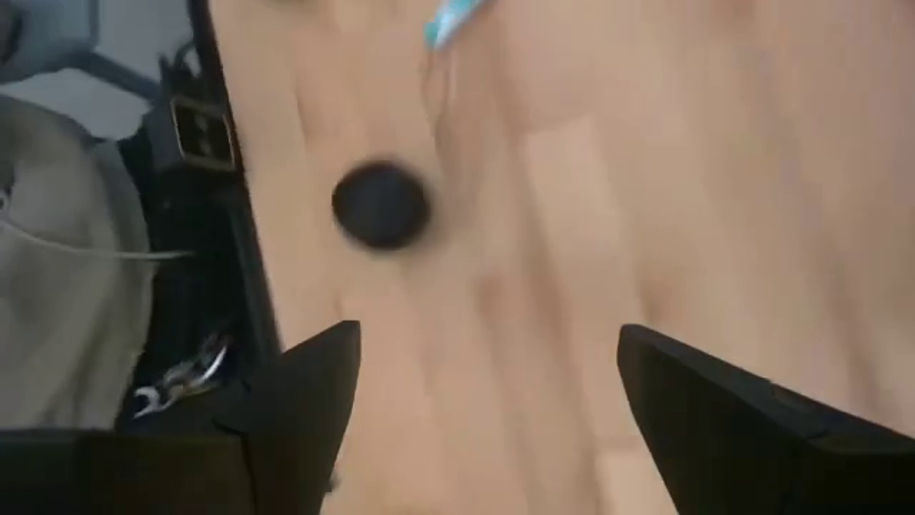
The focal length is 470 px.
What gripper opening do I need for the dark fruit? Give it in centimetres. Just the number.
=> 5.1
